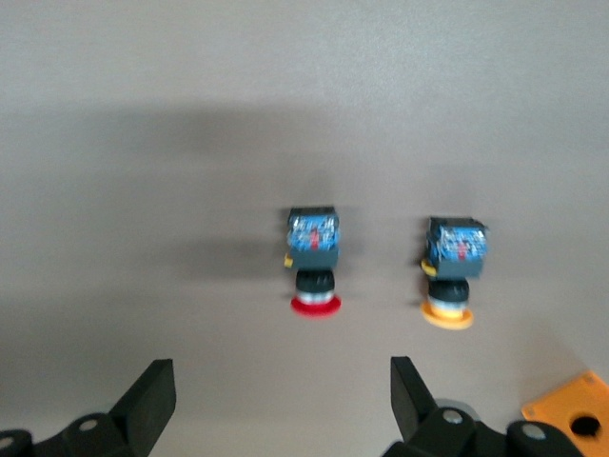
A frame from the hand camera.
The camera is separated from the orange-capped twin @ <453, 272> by twenty-six centimetres.
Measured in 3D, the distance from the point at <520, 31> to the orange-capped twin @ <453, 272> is sixteen centimetres.
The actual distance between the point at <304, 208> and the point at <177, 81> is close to twelve centimetres.
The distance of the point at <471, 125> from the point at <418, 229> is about eight centimetres.
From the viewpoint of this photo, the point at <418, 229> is twenty-eight centimetres away.
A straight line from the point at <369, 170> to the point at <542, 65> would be thirteen centimetres long.
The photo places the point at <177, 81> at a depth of twenty-four centimetres.
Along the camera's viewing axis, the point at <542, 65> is twenty-four centimetres out.
